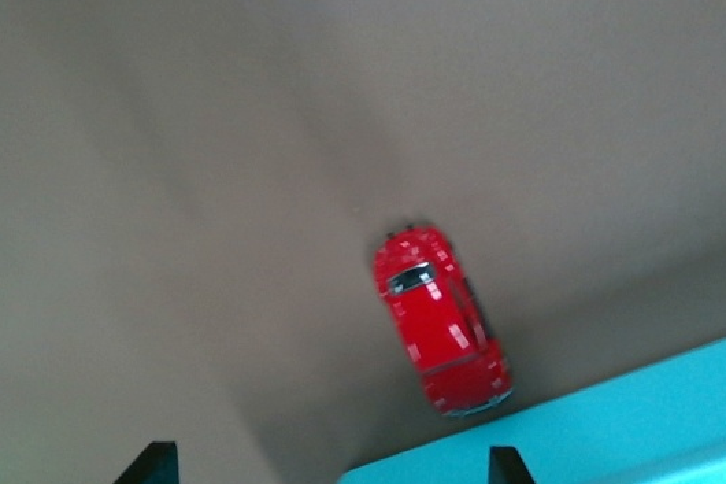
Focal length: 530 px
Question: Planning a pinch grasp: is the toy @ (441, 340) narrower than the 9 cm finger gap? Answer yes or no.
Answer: yes

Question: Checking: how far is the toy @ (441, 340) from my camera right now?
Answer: 24.7 cm, roughly.

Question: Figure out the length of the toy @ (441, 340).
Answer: Somewhere around 9.5 cm.

